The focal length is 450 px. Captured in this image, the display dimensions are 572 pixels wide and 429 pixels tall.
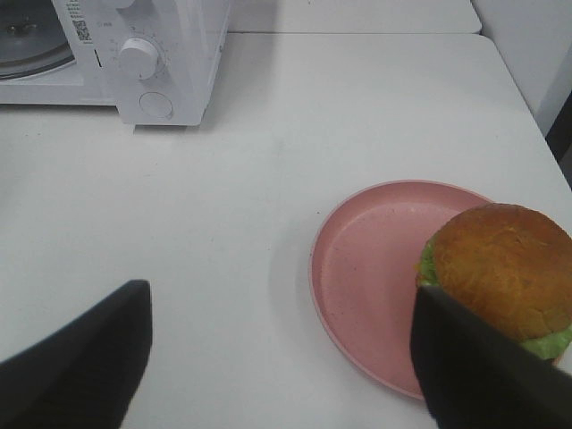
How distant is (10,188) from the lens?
1.587 ft

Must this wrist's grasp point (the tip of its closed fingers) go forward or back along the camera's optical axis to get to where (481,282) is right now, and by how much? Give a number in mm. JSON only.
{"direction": "forward", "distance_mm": 183}

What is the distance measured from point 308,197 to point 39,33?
1.328 feet

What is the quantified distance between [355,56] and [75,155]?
38.9 centimetres

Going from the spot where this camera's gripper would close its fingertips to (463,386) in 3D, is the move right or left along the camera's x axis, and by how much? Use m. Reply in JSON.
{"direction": "right", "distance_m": 0.037}

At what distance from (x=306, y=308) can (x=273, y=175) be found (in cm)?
16.1

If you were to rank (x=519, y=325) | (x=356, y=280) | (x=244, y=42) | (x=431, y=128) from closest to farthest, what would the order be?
(x=519, y=325), (x=356, y=280), (x=431, y=128), (x=244, y=42)

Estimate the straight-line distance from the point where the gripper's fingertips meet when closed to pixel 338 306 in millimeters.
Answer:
273

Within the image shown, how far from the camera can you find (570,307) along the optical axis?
0.284 m

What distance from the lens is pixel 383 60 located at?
0.626 metres

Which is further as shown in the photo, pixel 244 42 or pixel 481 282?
pixel 244 42

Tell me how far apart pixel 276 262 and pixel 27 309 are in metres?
0.219

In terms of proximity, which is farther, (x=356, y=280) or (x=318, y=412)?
(x=356, y=280)

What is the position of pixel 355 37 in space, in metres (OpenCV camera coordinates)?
(0.102, -0.239, 0.666)

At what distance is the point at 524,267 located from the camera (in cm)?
29.0

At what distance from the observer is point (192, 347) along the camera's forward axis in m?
0.366

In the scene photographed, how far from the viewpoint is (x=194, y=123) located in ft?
1.692

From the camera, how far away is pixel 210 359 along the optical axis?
358 millimetres

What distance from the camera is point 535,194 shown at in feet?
1.518

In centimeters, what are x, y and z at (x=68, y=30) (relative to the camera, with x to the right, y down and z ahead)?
(-21.1, -16.2, 43.6)

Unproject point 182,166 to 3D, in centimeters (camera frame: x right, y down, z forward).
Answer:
(-11.6, -3.5, 50.1)

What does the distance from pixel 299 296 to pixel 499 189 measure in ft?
0.793

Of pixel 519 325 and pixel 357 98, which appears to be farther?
pixel 357 98

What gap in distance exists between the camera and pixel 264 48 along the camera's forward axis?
2.136 ft

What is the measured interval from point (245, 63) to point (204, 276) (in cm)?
34.2

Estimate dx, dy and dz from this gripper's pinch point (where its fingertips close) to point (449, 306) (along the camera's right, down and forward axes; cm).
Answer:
(3.8, -0.6, -1.4)

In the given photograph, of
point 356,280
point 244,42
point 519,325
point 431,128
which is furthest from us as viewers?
point 244,42
